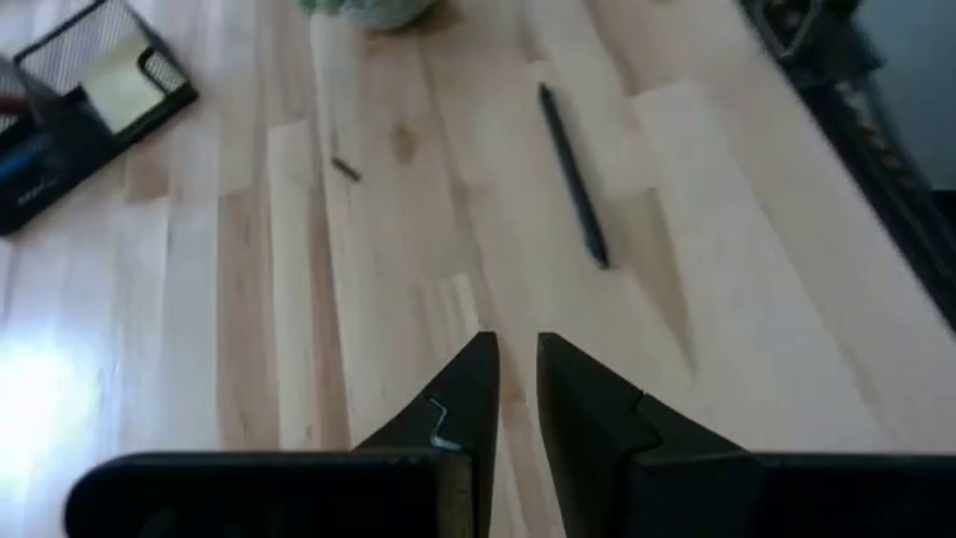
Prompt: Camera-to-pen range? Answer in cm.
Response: It's roughly 30.5 centimetres from the lens.

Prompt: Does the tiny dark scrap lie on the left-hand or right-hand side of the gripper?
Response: Left for the tiny dark scrap.

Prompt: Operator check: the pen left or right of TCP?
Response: Right, that's it.

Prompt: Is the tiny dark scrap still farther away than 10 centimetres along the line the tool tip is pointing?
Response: yes

